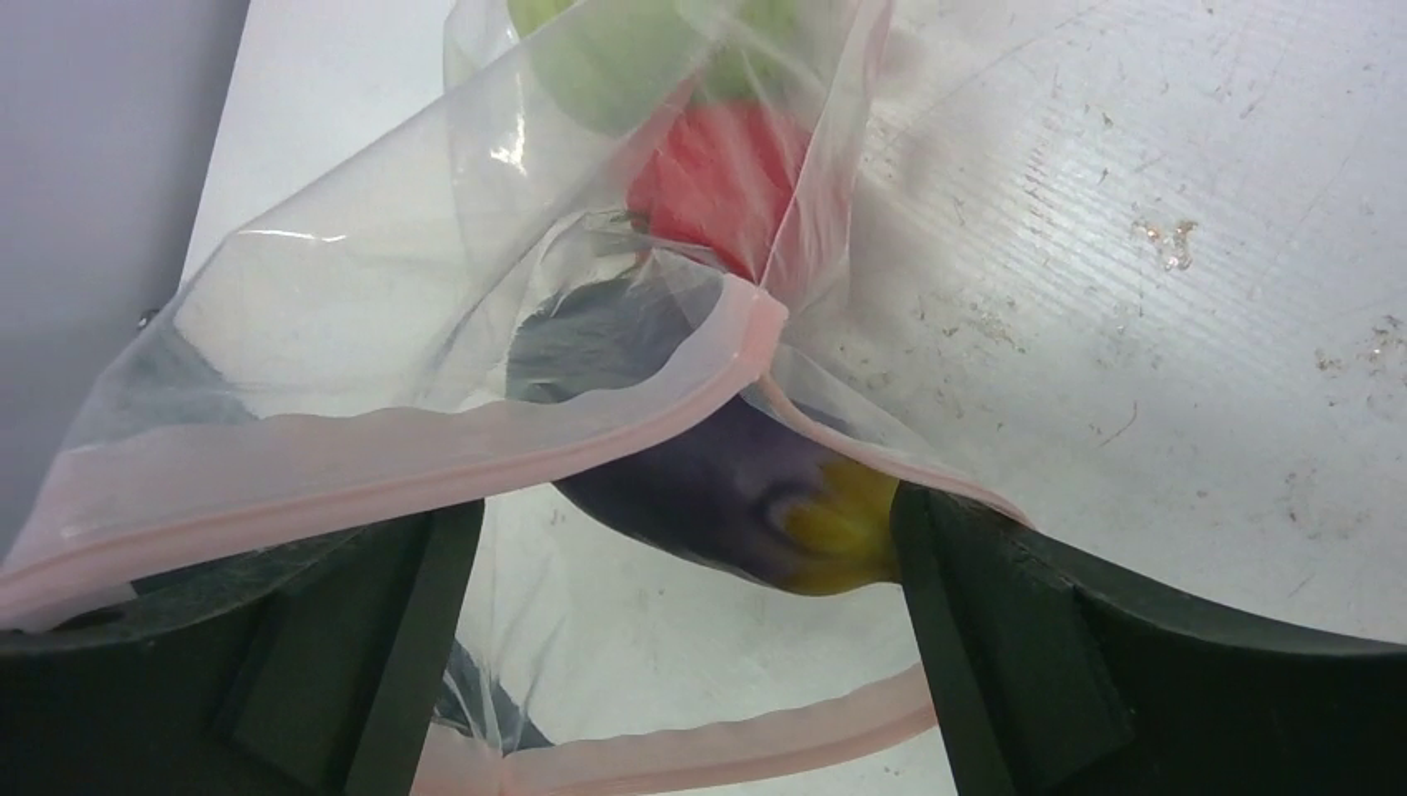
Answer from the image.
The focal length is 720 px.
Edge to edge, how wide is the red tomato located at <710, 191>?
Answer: About 4.7 centimetres
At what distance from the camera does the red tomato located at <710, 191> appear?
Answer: About 23.2 centimetres
